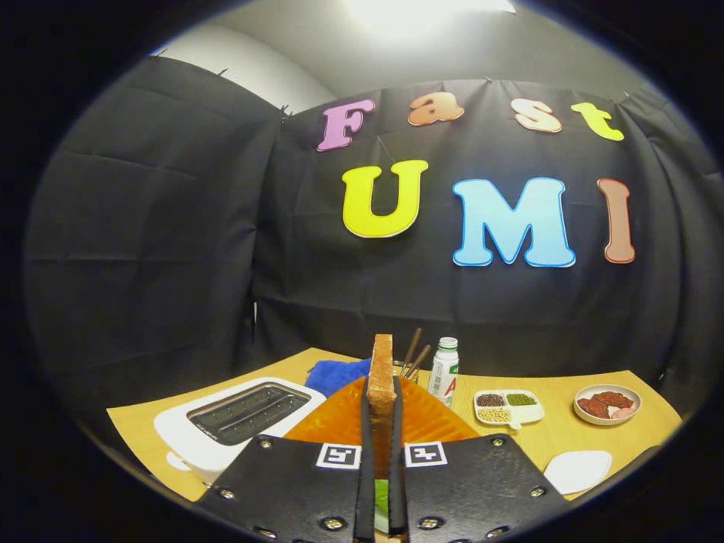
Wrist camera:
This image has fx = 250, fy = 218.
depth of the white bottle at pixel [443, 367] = 43.1 cm
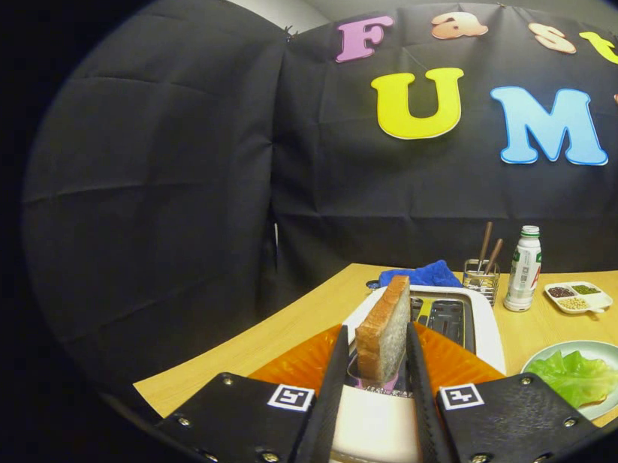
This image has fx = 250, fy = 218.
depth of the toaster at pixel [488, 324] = 13.7 cm
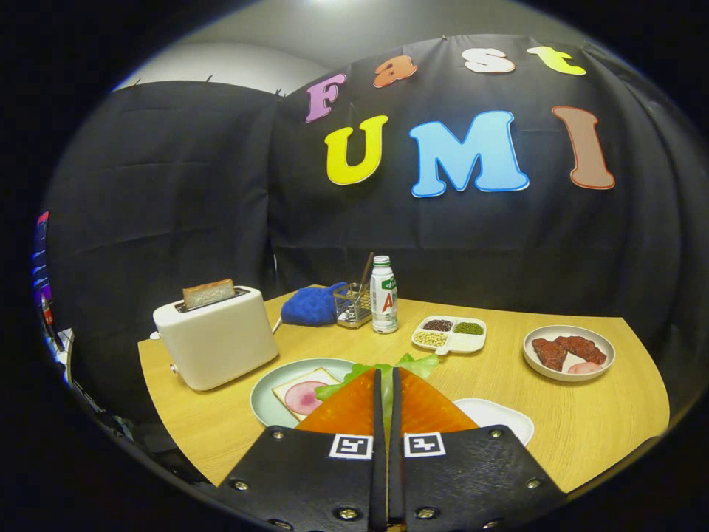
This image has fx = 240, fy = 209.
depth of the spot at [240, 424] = 25.5 cm
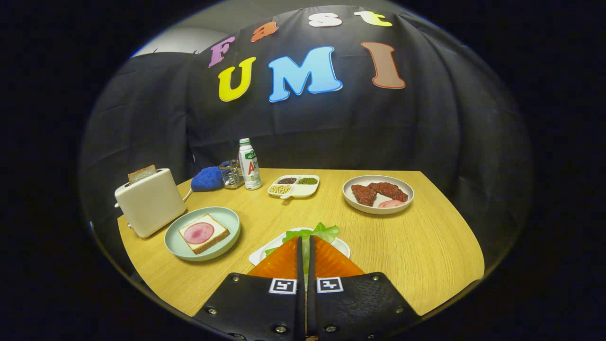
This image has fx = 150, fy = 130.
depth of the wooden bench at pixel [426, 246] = 19.2 cm
